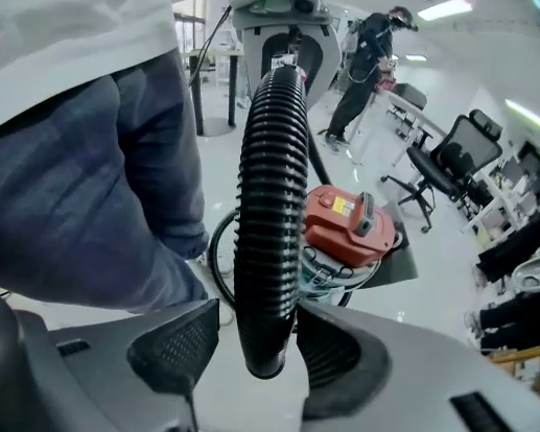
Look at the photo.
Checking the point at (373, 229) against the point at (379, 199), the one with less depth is the point at (373, 229).
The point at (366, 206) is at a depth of 36.2 cm.
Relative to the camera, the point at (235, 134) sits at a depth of 149.5 cm.
